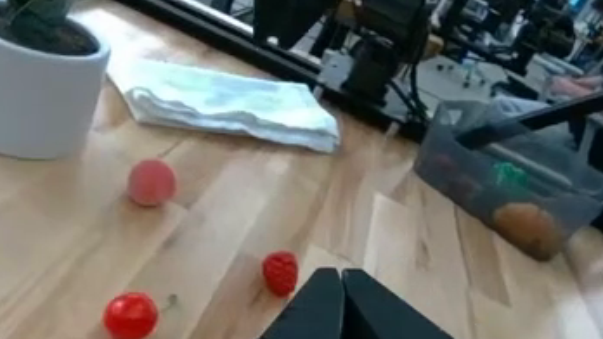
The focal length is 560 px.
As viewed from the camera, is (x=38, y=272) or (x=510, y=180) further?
(x=510, y=180)

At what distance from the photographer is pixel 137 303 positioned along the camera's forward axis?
0.27 metres

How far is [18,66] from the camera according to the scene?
1.105ft

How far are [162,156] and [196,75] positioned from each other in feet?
0.56

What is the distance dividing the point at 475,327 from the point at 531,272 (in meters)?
0.15

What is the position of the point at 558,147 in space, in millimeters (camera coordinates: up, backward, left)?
(25, -680, -311)

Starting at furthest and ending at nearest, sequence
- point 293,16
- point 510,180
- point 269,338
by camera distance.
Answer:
point 510,180, point 293,16, point 269,338

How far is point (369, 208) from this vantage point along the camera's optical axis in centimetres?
51.7

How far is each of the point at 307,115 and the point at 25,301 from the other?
39.0 centimetres

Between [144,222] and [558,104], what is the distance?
55.9 centimetres

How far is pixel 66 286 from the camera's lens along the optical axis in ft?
0.95

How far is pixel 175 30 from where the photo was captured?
753 millimetres

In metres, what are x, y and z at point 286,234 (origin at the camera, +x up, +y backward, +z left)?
(-0.050, -0.423, 0.011)

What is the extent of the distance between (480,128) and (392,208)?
20.3 centimetres

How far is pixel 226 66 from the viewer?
2.336 feet

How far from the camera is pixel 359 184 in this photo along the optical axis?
555mm

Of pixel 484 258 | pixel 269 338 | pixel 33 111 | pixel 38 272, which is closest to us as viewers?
pixel 269 338

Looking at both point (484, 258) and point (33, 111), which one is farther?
point (484, 258)

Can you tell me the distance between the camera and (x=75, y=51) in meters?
0.38

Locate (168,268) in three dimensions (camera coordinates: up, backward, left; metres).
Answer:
(-0.060, -0.333, 0.079)

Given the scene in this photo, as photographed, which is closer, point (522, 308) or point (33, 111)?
point (33, 111)

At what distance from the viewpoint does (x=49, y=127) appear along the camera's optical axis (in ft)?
1.20

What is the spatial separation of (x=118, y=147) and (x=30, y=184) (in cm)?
9.2
